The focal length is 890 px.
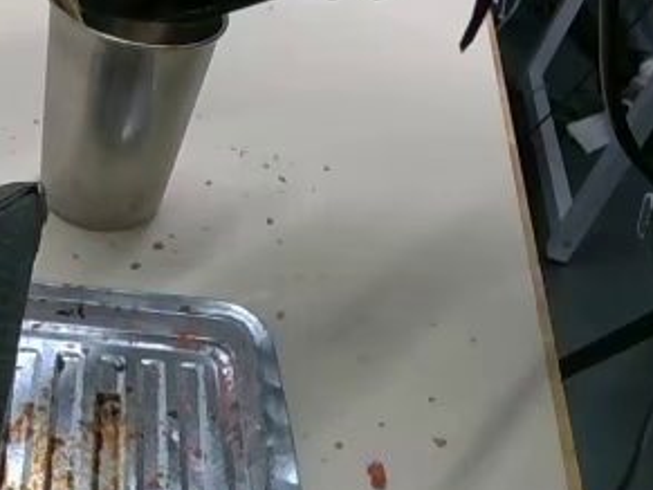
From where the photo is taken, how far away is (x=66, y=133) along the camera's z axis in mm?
290

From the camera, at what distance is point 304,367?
302mm

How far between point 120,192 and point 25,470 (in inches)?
4.16

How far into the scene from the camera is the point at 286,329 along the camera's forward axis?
31.2 cm

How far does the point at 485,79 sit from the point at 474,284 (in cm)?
17.3

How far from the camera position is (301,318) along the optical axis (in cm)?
31.9

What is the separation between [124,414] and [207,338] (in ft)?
0.13

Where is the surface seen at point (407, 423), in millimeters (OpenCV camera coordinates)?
(25, 58, 300)

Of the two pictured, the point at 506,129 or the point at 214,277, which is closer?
the point at 214,277

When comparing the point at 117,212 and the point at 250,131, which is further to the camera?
the point at 250,131

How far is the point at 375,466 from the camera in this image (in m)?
0.28

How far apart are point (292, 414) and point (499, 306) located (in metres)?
0.11

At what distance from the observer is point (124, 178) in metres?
0.30

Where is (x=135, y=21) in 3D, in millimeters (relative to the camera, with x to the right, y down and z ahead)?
(-55, -64, 247)

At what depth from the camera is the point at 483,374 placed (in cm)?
33.0

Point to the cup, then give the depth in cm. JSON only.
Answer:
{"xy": [117, 106], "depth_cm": 27.5}

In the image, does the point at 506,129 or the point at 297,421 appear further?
the point at 506,129

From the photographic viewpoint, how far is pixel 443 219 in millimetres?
394
